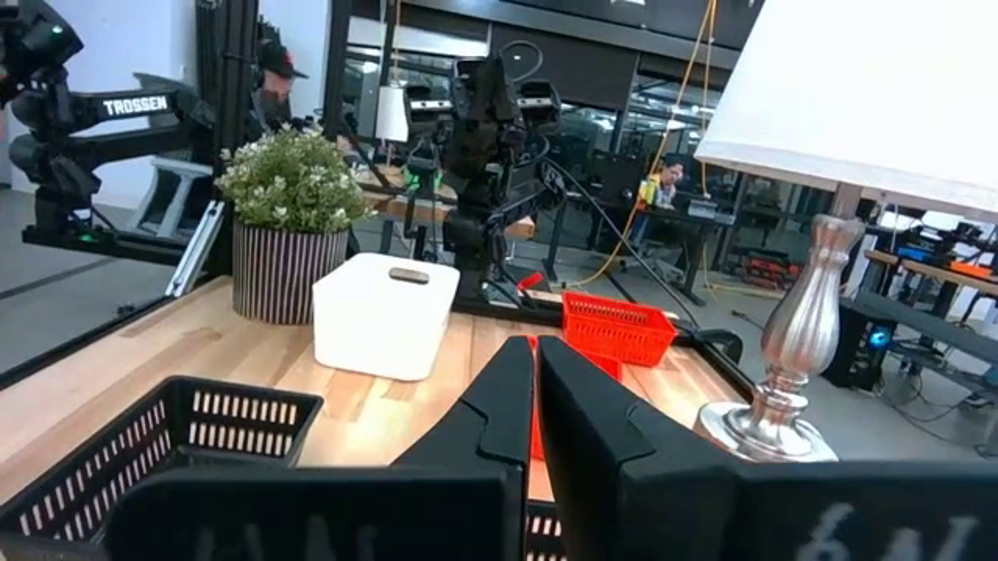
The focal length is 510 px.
[request] If the robot turns its camera a little to the left, does the black basket at (203, 421) move toward the middle of the view?
[reply] yes
[request] Which half of the photo could you skip when looking for the part of the black basket at (203, 421), left or right?
[reply] right
